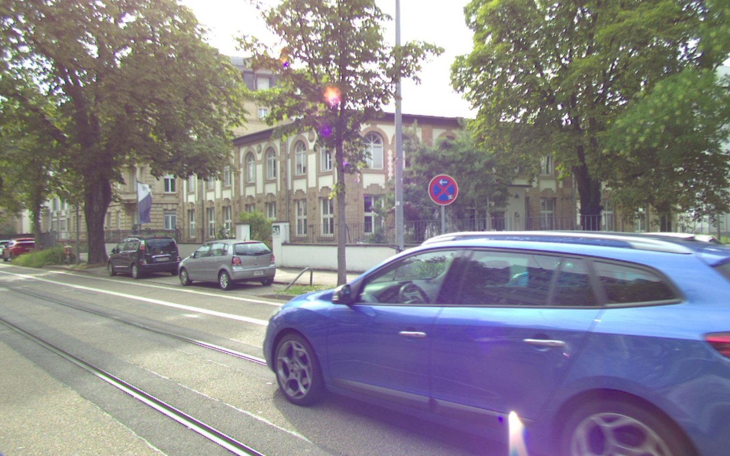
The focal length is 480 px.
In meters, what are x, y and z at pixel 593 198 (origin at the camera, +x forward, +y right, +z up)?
(21.91, 10.56, 1.30)

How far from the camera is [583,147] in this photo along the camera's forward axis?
22.8 m

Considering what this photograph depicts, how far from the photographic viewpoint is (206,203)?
37.6m

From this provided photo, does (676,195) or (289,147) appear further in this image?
(289,147)

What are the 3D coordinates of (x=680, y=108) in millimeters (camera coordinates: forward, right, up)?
(14788, 9905, 3646)

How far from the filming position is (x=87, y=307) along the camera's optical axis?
1090 centimetres

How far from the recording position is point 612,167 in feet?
62.4

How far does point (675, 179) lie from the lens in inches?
656

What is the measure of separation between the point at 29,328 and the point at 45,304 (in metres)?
3.56

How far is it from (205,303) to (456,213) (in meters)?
12.6

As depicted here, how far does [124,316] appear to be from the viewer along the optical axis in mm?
9360

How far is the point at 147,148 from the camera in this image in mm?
23038

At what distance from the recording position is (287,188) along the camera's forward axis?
30195 mm

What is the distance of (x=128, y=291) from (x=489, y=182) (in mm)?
14131

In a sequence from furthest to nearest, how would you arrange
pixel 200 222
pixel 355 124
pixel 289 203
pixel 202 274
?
pixel 200 222, pixel 289 203, pixel 202 274, pixel 355 124

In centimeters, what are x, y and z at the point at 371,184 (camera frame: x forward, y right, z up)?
(2696, 36, 233)

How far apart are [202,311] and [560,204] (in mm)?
26386

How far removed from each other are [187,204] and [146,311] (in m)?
31.8

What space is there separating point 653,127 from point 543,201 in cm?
1597

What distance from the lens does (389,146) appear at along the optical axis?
89.6 ft

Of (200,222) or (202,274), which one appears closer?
(202,274)

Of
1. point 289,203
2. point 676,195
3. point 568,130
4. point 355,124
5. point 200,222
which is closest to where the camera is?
point 355,124

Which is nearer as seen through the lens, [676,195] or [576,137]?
[676,195]
